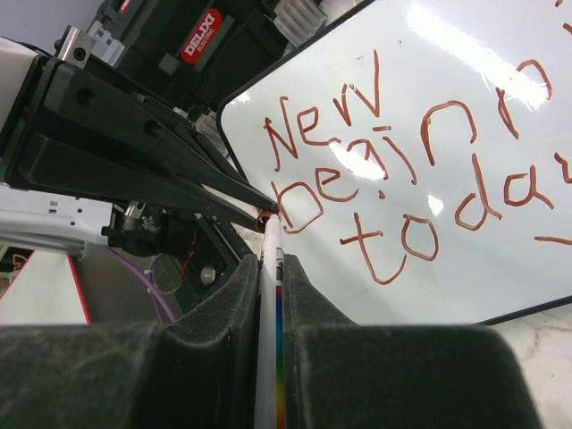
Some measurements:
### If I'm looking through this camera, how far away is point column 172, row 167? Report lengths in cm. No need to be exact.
The camera is 19 centimeters from point column 172, row 167.

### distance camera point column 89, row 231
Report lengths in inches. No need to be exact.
Close to 18 inches.

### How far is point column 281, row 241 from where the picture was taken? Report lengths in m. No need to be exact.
Around 0.16 meters.

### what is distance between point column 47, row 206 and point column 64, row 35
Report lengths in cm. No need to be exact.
Around 34 centimeters.

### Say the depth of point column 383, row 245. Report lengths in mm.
323 millimeters.

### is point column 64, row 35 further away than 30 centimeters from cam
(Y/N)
N

